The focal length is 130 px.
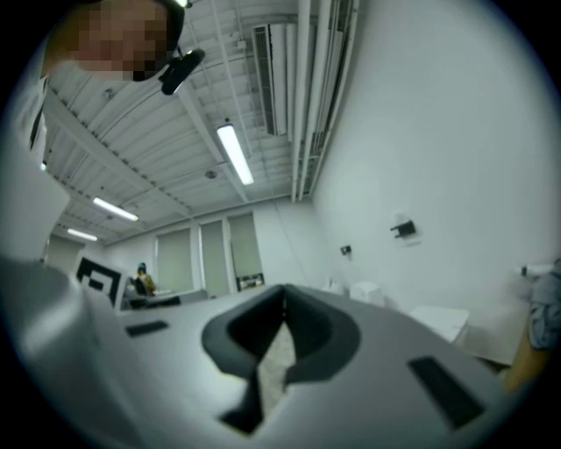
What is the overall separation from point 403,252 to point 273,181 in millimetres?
2774

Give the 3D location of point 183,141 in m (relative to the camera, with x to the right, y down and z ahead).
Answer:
(-1.493, -1.163, 1.520)

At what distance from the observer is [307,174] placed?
10.061 ft

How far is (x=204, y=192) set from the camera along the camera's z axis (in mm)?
2725

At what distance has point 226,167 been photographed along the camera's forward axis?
2.04 meters

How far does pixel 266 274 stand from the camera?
114.01 inches

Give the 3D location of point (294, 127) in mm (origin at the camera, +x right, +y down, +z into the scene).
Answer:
(142, -1172, 1480)

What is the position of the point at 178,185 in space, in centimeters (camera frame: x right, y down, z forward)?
(-216.7, -70.1, 224.9)

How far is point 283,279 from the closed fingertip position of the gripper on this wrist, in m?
3.04

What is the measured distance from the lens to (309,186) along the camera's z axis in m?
3.34

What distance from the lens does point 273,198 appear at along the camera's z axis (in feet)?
11.66

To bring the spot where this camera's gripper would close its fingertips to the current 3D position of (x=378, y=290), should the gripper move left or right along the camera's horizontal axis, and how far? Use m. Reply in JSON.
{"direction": "right", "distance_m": 0.909}

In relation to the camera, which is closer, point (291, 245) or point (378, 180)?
point (378, 180)

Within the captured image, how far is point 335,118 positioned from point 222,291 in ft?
13.17

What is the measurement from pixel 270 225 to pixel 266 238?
0.35 metres

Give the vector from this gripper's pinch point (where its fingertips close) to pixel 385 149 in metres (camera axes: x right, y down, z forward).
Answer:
(0.841, -0.630, 0.746)

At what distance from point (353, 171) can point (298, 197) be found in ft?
6.74

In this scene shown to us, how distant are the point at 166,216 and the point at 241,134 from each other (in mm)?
3292

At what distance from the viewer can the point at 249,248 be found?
3.25 m

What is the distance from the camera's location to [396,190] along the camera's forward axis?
2.812 feet

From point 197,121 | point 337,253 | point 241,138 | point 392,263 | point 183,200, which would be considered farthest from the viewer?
point 183,200

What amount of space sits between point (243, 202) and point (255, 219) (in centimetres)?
55.1

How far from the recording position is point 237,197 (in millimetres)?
3277

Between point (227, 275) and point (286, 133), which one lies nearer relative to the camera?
point (286, 133)

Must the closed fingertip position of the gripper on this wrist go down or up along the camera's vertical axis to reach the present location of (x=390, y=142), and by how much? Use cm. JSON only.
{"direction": "up", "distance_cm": 65.5}

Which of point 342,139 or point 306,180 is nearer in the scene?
point 342,139

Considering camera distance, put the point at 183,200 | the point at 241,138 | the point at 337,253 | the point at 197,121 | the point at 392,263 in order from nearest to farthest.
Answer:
the point at 392,263, the point at 197,121, the point at 241,138, the point at 337,253, the point at 183,200
